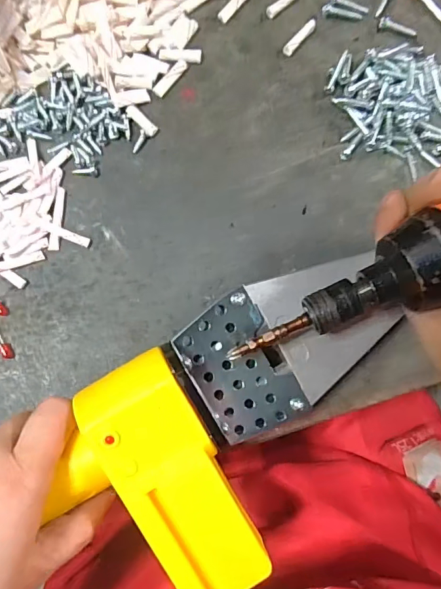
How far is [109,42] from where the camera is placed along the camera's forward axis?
25.8 cm

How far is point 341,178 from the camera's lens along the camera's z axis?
0.265m

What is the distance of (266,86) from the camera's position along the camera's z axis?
272 mm

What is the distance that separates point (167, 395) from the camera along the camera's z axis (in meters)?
0.193

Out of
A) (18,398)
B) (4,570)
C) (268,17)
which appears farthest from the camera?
(268,17)

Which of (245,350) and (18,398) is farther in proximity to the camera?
(18,398)

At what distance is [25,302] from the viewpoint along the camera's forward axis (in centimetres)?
24.5

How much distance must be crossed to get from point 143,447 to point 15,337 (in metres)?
0.106

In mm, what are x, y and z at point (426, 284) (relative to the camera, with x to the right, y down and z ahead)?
(81, -3, 179)

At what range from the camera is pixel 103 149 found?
259 millimetres

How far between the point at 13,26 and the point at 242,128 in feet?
0.456

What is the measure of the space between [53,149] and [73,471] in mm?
175

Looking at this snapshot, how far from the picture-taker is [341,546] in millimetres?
286

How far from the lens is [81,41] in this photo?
0.830ft

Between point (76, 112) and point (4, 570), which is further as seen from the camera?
point (76, 112)

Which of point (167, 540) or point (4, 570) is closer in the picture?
point (4, 570)

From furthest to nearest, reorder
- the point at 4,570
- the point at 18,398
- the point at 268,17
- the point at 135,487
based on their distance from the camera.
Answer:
the point at 268,17, the point at 18,398, the point at 135,487, the point at 4,570

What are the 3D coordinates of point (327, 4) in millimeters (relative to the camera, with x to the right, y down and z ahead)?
(62, -167, 278)

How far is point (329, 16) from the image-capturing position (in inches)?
10.93

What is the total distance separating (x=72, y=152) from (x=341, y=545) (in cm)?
29.9

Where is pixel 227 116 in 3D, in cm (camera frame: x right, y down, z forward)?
(0.3, -10.2, 26.7)

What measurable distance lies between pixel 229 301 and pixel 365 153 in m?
0.126

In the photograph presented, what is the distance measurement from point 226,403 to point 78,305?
10.2 cm
